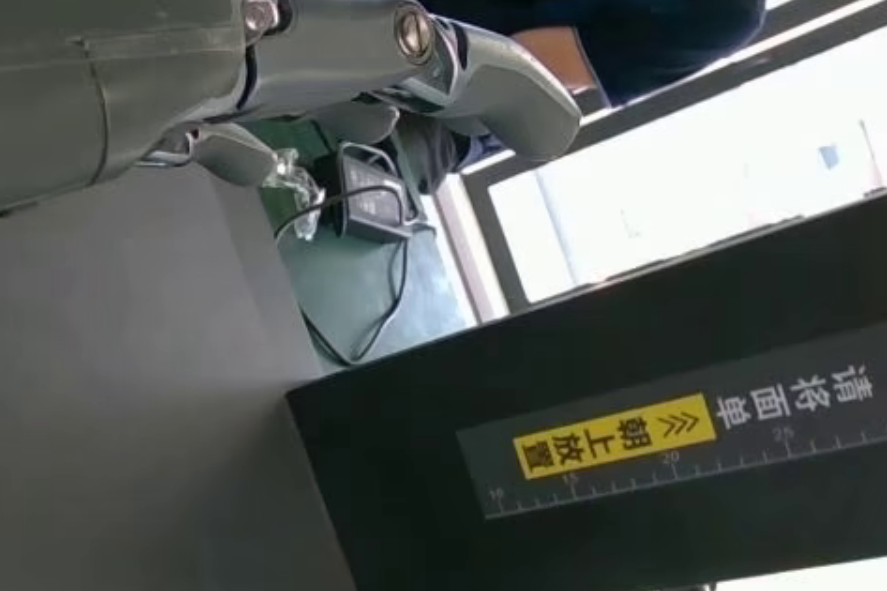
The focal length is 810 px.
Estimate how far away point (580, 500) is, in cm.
37.7
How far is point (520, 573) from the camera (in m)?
0.397
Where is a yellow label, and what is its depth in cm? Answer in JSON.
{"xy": [666, 426], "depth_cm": 35.4}
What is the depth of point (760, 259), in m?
0.332
